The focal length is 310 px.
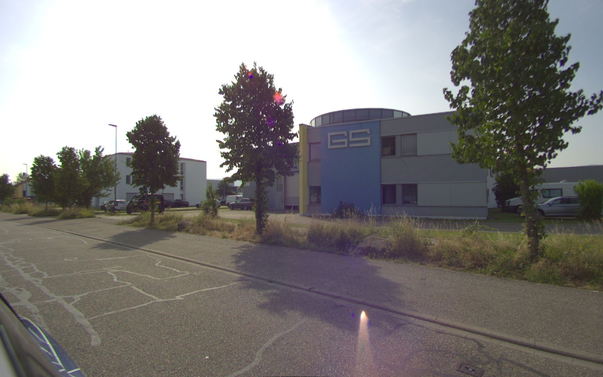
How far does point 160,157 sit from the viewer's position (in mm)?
15702

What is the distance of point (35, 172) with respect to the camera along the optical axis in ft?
102

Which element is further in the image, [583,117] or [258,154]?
[258,154]

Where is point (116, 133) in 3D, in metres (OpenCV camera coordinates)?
(-16.75, -4.87, 29.14)

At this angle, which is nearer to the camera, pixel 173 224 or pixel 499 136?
pixel 499 136

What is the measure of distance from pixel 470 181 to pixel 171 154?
17.9 meters

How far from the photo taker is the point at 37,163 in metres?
31.4

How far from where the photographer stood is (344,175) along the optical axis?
916 inches

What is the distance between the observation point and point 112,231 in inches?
612

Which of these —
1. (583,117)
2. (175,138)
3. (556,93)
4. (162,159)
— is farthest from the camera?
(175,138)

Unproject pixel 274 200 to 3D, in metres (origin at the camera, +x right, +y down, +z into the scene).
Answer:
(-2.74, 1.55, 38.96)

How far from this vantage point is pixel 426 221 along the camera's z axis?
19031mm

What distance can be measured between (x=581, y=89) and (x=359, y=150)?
1756 centimetres

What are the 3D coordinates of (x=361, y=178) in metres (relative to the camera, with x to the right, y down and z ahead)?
(4.67, -0.65, 22.71)

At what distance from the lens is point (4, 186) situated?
53.0 metres

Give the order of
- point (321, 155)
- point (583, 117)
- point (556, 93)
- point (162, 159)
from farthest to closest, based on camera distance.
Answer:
point (321, 155)
point (162, 159)
point (583, 117)
point (556, 93)

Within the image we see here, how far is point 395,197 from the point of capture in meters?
21.8

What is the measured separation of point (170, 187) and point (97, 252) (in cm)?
733

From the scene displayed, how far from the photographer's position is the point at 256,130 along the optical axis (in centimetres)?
1041

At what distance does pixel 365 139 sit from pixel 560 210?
1289 centimetres

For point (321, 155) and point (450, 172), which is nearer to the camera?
point (450, 172)

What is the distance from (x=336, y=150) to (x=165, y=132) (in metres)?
12.2

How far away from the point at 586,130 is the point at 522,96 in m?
1.54
